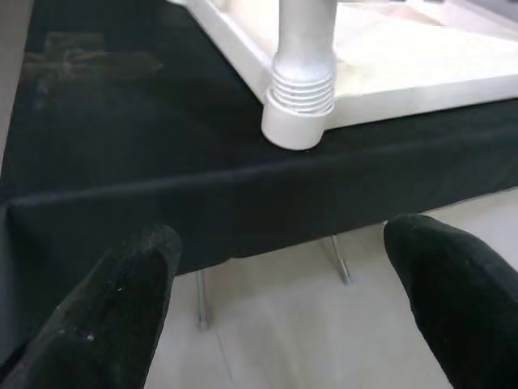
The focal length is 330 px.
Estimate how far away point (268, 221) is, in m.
0.270
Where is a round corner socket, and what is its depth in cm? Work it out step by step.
Location: (293, 130)
Endpoints: (263, 115), (324, 130)
Apparent size = sqrt((324 - 263)^2 + (130 - 115)^2) = 63 px
Actual size: about 4.9 cm
Distance = focal length * actual size / apparent size = 330 * 4.9 / 63 = 25.7 cm
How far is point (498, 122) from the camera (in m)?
0.337
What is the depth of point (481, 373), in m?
0.061
